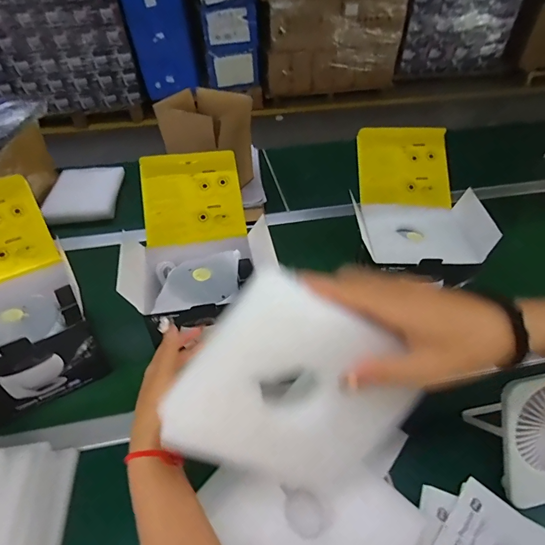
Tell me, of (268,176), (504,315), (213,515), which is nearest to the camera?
(504,315)

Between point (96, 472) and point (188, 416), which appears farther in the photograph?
point (96, 472)

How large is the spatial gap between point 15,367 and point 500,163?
1451 mm

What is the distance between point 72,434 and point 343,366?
0.45 meters

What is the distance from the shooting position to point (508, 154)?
4.129 feet

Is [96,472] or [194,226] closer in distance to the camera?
[96,472]

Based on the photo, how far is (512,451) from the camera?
18.37 inches

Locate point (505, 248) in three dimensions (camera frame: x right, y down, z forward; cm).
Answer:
(78.2, -8.1, 129.2)

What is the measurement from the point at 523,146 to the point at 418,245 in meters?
0.86

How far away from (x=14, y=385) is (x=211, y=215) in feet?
1.24

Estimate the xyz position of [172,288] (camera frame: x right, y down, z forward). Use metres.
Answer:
(-0.153, 0.025, 0.590)

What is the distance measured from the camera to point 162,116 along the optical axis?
85.5 centimetres

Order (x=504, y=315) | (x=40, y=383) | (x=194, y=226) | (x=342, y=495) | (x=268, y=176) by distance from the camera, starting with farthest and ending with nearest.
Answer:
(x=268, y=176) → (x=194, y=226) → (x=40, y=383) → (x=342, y=495) → (x=504, y=315)

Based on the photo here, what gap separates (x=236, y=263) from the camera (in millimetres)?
632

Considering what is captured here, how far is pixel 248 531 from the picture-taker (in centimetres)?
36.5

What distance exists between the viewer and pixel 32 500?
437 mm

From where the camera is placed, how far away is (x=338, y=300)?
27.6cm

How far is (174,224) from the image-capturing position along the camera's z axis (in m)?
0.65

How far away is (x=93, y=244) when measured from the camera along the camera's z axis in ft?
2.69

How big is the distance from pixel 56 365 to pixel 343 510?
41.9 centimetres

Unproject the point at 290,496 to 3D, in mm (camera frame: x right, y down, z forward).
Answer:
(19, 231, 396)

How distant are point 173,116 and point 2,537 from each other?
756mm

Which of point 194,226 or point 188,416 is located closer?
point 188,416
